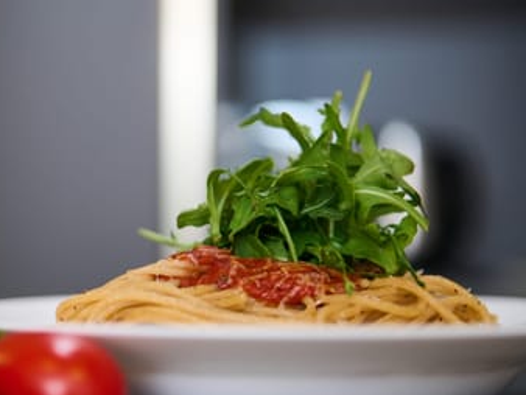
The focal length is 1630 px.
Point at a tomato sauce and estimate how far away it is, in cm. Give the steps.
Pixel: (260, 276)
Edges: (171, 257), (344, 288)
Span in pixels = √((344 − 171)² + (288 − 257)²) = 176 px
Real span ≈ 6.9 cm
Distance = focal length × real span ÷ span in pixels = 1630 × 6.9 ÷ 176 = 63.9 cm
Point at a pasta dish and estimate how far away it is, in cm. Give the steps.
Pixel: (293, 243)
Edges: (59, 305), (424, 215)
Span in pixels = √((424 − 59)² + (305 − 215)²) = 376 px
Real span ≈ 15.0 cm
Distance = focal length × real span ÷ span in pixels = 1630 × 15.0 ÷ 376 = 65.0 cm
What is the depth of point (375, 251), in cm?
64.7
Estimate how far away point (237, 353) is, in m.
0.520
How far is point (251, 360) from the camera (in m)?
0.523
